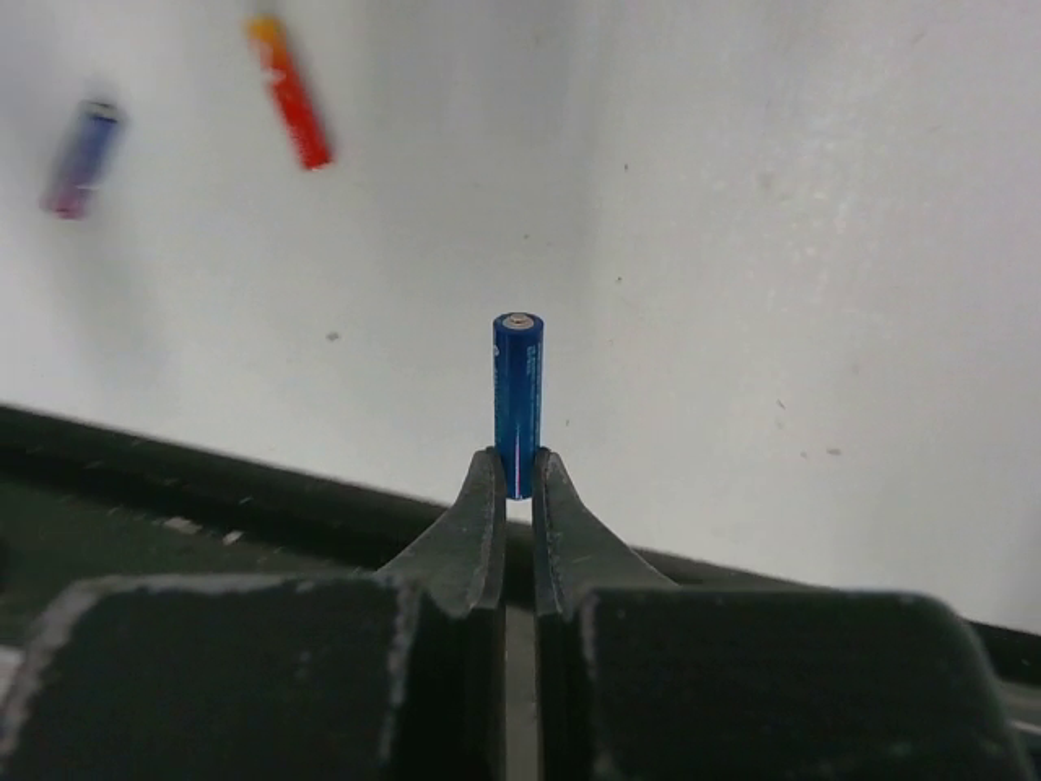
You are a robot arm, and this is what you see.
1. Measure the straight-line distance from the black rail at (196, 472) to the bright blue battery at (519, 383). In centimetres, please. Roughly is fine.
20 cm
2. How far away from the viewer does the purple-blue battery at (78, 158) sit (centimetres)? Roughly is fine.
21 cm
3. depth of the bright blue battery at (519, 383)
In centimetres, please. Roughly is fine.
14 cm
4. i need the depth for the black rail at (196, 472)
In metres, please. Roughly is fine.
0.28 m
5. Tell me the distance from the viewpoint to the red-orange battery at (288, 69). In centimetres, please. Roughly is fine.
19 cm
